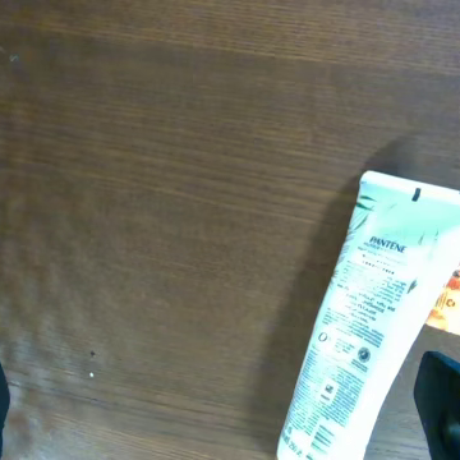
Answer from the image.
TCP lateral offset to the white Pantene tube at (415, 222):
Right 11.3 cm
the white Pantene tube at (415, 222) along-axis offset from fingertips:
13.9 cm
